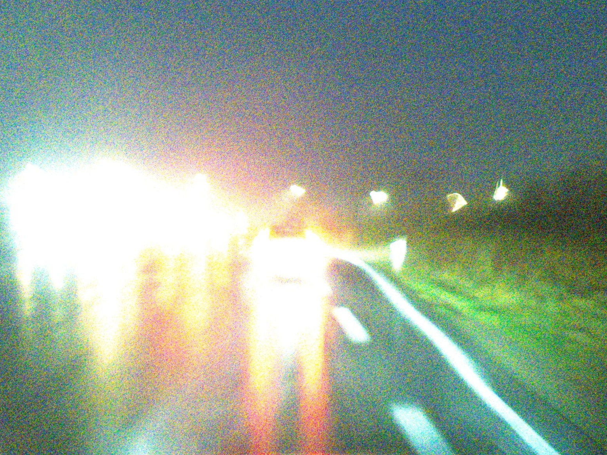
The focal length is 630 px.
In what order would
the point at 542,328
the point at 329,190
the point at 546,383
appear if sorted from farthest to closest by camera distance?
the point at 329,190, the point at 542,328, the point at 546,383

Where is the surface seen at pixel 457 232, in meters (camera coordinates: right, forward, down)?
(6.86, 28.00, 0.21)

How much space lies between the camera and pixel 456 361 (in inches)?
283

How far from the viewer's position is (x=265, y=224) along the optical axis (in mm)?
15719

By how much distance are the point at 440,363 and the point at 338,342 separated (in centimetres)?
150

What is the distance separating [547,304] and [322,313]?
553cm

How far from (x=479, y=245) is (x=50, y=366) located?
19.1 metres

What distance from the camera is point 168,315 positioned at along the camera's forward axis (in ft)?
33.8

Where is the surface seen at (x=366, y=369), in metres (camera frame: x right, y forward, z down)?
(0.65, 6.55, 1.40)

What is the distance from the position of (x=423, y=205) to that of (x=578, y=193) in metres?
20.2

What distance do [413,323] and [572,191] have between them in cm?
725

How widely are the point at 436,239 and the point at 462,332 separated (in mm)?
21119

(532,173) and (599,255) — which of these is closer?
(599,255)

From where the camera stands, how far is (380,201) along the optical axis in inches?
1680

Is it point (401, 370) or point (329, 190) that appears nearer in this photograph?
point (401, 370)

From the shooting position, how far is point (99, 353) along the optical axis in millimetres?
7160

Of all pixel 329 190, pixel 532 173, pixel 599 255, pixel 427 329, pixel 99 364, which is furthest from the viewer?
pixel 329 190

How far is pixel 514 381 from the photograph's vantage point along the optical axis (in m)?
6.27

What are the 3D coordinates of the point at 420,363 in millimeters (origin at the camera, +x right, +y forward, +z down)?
(1285, 6914, 1416)

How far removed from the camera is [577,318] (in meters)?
10.6

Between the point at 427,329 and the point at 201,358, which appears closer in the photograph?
the point at 201,358

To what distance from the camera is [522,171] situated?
77.1 ft

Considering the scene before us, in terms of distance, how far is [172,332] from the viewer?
8.78 m
